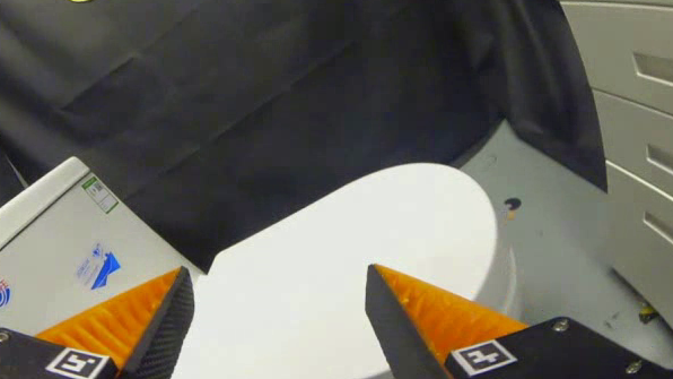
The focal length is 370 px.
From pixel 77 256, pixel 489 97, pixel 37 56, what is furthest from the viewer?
pixel 489 97

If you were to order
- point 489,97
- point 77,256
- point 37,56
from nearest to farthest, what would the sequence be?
point 77,256 < point 37,56 < point 489,97

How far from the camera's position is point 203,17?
3.100ft

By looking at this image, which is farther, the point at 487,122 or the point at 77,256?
the point at 487,122

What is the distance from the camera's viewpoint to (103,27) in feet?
2.891

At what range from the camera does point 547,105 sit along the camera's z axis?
102.2 centimetres

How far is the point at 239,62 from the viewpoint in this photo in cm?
102.0

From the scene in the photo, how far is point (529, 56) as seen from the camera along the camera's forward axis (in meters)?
0.982

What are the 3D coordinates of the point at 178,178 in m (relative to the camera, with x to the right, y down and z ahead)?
(-0.501, -0.028, 1.114)

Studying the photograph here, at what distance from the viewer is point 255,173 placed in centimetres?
116.8

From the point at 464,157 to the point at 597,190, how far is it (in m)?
0.505

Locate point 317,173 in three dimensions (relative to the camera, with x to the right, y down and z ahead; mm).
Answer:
(-60, -59, 1214)

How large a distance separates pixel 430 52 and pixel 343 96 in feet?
1.148

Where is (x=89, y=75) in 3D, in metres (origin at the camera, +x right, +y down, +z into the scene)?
(-0.771, -0.380, 0.919)

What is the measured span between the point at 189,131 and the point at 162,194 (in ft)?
0.849

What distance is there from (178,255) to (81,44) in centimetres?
89.0

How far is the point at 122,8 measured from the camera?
877 mm

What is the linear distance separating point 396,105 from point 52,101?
1142mm

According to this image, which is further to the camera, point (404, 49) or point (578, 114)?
point (404, 49)

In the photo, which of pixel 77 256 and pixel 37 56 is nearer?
pixel 77 256

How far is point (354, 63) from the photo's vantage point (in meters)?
1.092

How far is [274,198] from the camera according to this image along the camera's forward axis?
121.9 centimetres

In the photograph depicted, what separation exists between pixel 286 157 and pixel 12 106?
96.1 centimetres
